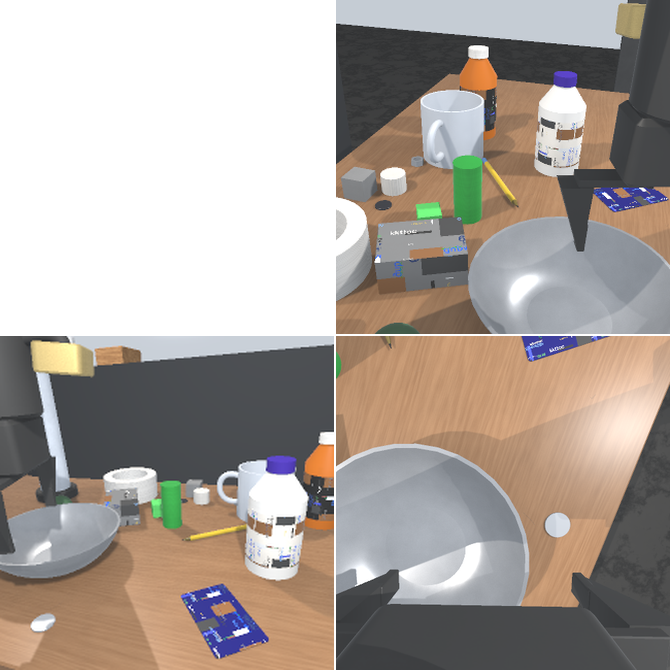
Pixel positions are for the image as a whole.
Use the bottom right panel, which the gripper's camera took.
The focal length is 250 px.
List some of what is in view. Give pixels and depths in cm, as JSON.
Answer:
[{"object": "bowl", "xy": [412, 530], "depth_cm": 22.4}, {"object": "coin", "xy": [557, 524], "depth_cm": 23.3}]

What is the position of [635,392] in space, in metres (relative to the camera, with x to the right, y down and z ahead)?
(0.114, -0.096, 0.225)

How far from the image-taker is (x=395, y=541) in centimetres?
22.4

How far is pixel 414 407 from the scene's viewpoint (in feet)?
0.71

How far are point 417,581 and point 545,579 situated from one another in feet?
0.40

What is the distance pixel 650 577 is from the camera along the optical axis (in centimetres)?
112.5

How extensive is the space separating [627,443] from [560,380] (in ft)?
0.26

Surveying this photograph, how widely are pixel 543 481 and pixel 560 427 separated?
50 millimetres

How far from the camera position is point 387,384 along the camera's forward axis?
0.696 feet

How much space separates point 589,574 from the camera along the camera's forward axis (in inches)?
9.56

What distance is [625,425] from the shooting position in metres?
0.23

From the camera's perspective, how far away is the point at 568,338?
216 mm

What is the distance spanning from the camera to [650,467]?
106.8 cm

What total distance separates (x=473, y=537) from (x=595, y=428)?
0.478 ft

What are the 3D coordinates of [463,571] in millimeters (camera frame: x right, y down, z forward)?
(-37, 64, 231)
